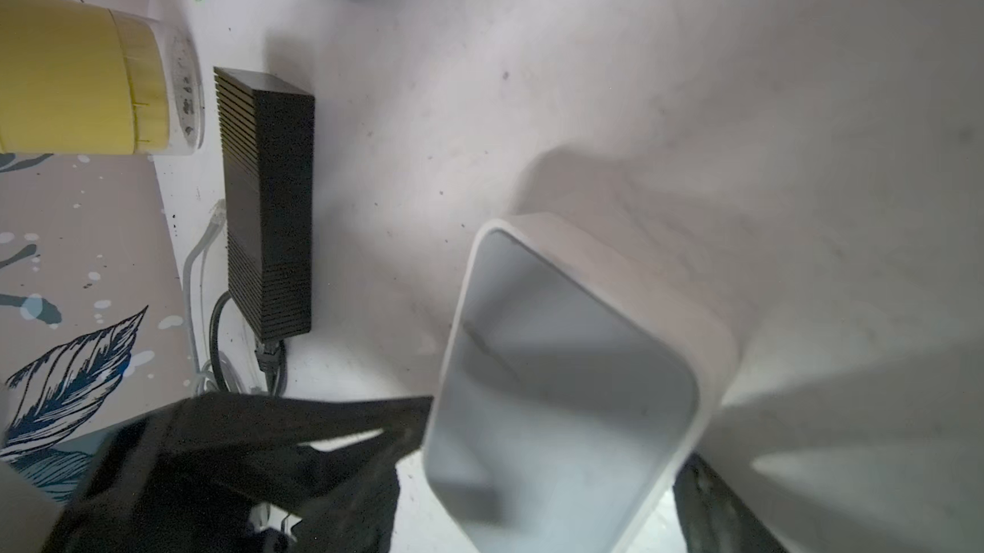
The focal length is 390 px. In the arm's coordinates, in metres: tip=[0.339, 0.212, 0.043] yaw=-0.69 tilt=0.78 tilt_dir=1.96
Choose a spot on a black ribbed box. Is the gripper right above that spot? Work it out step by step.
Black ribbed box: pixel (266, 112)
Where the gripper would land: (550, 460)
Offset right in the image: about -0.173 m
Offset up in the image: about 0.103 m
Image right, in the arm's axes = (cos(yaw), sin(yaw)) = (cos(-0.69), sin(-0.69)) = (0.771, -0.637)
Image up, in the arm's axes = (-sin(yaw), cos(yaw)) = (0.637, 0.771)
Move = offset right * image right + offset up * image up = -0.173 * (0.771, -0.637) + 0.103 * (0.637, 0.771) = (-0.068, 0.190) m
New position = tip + move = (0.339, 0.212) + (-0.068, 0.190) = (0.271, 0.402) m
Length of the move = sqrt((-0.068)^2 + 0.190^2) = 0.202 m
Lined up (within 0.02 m)? 0.202 >= 0.02, so no
